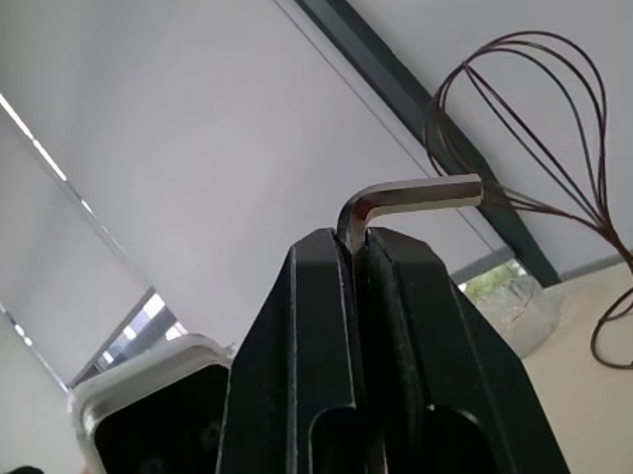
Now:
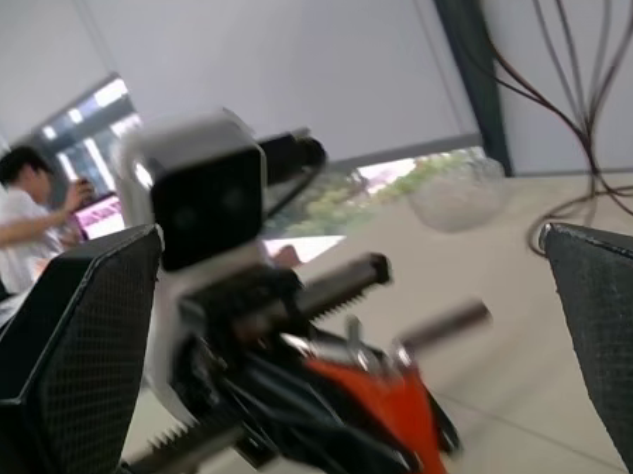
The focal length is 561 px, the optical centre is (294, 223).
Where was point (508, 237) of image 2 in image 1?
[571, 354]
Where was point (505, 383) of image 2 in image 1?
out of view
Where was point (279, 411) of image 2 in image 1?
moved
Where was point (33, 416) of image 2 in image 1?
on the gripper
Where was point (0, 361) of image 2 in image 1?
on the gripper
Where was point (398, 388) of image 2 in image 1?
moved
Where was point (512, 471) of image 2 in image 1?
out of view
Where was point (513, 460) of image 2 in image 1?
out of view
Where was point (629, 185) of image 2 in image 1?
out of view
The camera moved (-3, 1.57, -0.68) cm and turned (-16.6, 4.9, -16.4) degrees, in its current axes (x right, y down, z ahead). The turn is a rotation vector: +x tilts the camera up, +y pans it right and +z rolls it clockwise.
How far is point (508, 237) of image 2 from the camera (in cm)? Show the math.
Match in image 1: (571, 354)
Lens distortion: small
With the camera's turn undone = (571, 354) rotated by (16.6, -4.9, 16.4) degrees = (482, 250)
Shift in x = 482 - 508 = -26 px
Pixels from centre = 482 - 294 = 188 px
Depth = (focal length × move right - pixels from centre × move ahead) / shift = (561 × (-3) - 188 × (-0.68)) / (-26) = (-1683 - (-127.84)) / (-26) = -1555.16 / (-26) = 59.8 cm
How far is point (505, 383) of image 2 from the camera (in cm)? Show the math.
Match in image 1: out of view, so can't triangulate
Estimated depth ≈ 38.4 cm
